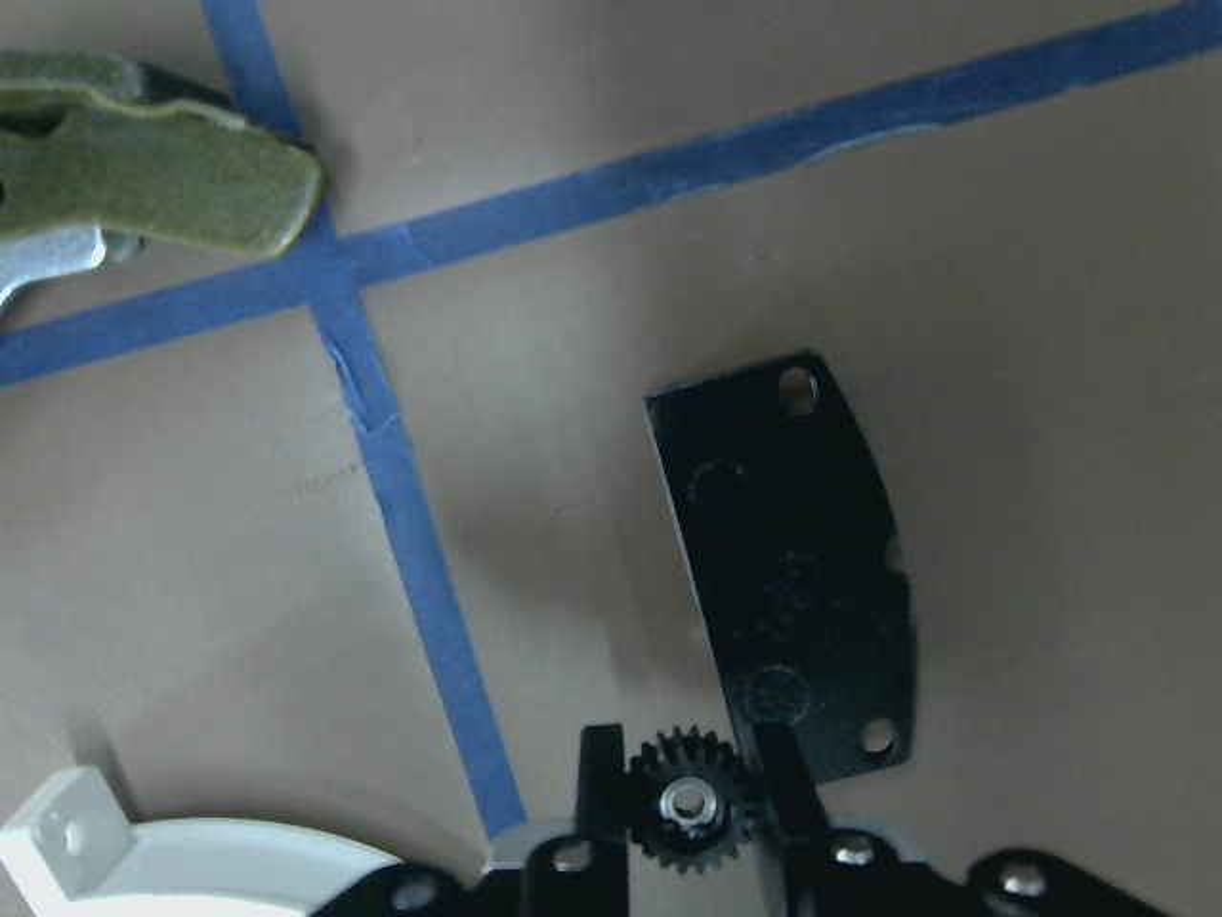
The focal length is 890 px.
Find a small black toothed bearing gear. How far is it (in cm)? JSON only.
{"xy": [673, 826], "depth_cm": 12.3}
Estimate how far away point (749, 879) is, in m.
0.108
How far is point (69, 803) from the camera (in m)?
0.182
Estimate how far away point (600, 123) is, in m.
0.165
